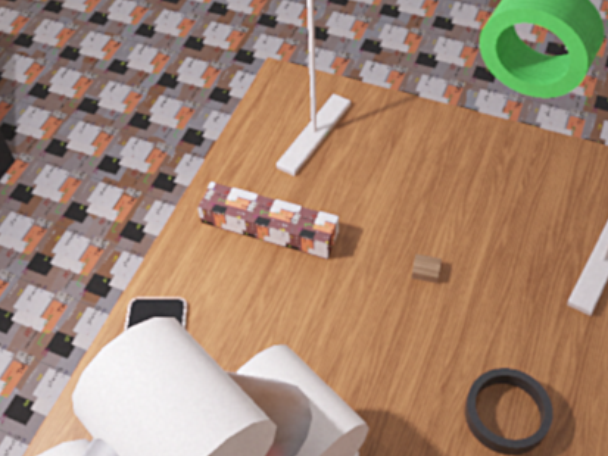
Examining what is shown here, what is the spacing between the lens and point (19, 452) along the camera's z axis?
5.471 feet

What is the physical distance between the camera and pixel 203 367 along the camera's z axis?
61.7 cm

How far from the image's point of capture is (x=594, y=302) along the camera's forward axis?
40.27 inches

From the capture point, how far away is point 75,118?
2.191m

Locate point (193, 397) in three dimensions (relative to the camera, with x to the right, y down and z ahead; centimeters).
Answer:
(-7.9, 12.1, 58.9)

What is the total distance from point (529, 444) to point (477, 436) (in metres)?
0.056

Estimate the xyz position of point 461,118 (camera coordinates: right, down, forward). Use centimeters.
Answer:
(23.4, -16.3, 121.8)

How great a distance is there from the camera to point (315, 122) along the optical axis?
117.8 cm

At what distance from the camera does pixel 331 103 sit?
1.227m

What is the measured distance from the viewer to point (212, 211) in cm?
108.6

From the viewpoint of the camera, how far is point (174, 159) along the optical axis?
2.097 metres

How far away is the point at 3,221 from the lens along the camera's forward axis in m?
2.000

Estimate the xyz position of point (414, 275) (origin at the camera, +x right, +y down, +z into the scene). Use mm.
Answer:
(141, 61, 1056)
